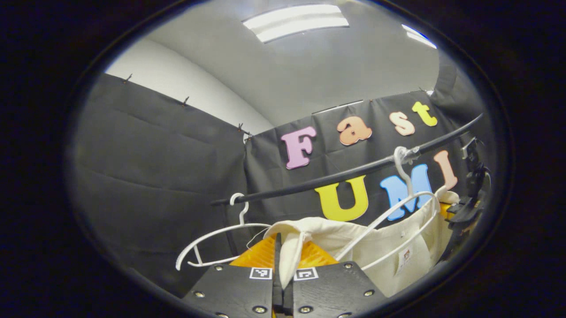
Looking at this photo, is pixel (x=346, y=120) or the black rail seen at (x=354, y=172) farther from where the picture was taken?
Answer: Pixel (x=346, y=120).
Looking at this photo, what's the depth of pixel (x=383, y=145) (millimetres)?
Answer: Approximately 734 millimetres.
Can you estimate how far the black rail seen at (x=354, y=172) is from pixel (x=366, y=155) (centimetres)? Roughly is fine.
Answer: Approximately 70 centimetres.
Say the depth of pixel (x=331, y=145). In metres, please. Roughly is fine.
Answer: Approximately 0.95 metres.
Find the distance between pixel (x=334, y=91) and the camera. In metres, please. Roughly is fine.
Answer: Approximately 2.17 metres.
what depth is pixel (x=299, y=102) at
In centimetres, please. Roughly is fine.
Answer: Approximately 263 centimetres.
